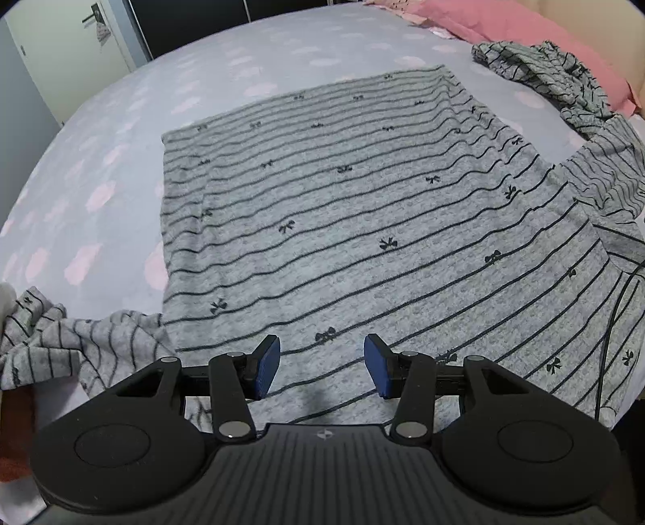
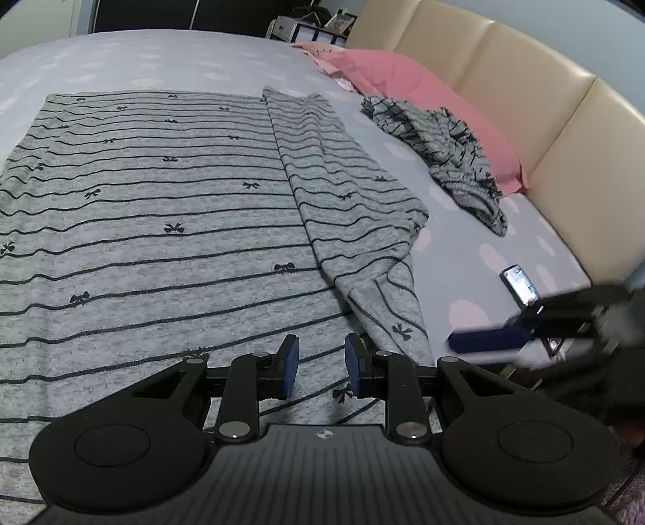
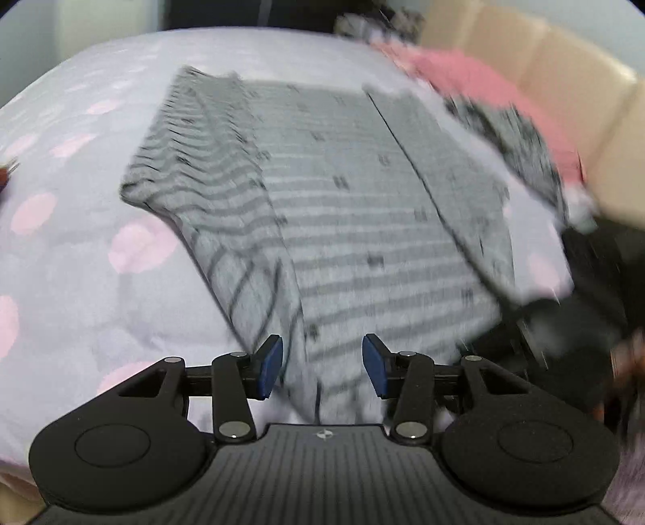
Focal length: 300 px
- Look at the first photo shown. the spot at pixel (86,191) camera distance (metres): 0.442
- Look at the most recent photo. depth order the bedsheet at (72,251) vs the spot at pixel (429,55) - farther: spot at pixel (429,55)
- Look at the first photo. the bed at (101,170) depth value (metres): 0.471
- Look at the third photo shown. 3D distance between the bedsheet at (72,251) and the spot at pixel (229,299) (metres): 0.181
